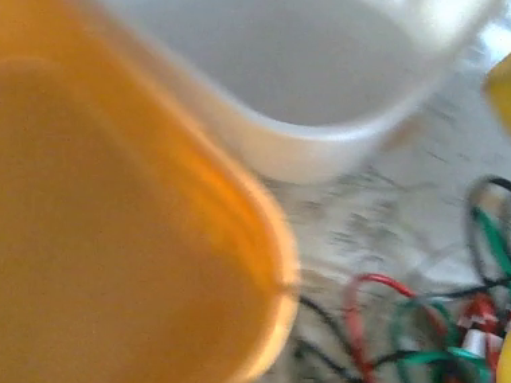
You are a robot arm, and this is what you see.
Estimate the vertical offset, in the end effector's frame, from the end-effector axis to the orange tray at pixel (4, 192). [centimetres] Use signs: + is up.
-5.3
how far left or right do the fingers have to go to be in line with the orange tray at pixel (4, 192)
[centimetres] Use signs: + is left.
11.4
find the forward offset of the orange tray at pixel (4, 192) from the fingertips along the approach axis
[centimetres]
16.1
